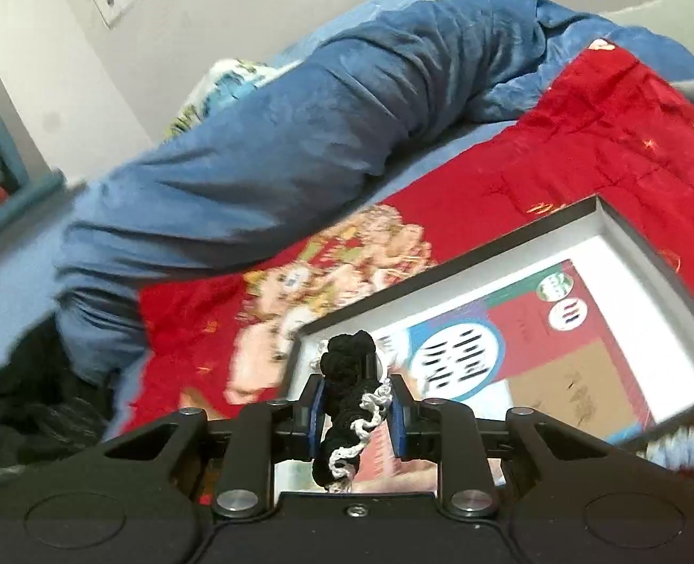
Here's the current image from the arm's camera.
The spot at pixel (550, 233) vs the black scrunchie @ (347, 395), which is nearer the lens?
The black scrunchie @ (347, 395)
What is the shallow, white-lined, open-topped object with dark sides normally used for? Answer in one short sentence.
It is normally used for holding or storing things.
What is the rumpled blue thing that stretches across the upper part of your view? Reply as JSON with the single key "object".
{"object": "blanket"}
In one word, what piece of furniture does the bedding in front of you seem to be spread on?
Bed
